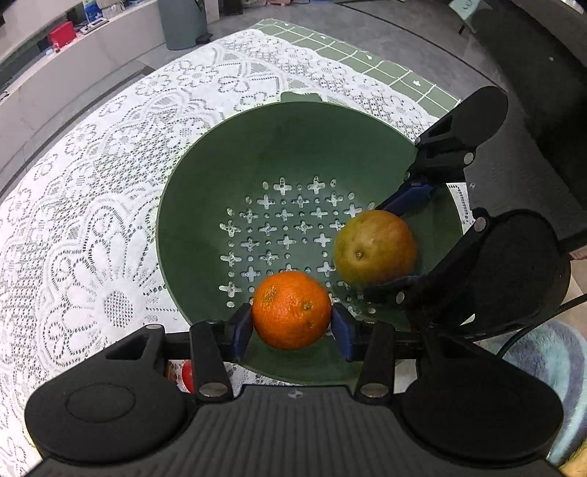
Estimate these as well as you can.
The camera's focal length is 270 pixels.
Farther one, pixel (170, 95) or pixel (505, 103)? Farther: pixel (170, 95)
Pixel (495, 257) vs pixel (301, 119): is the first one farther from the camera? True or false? False.
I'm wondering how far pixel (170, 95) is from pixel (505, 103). About 39.3 centimetres.
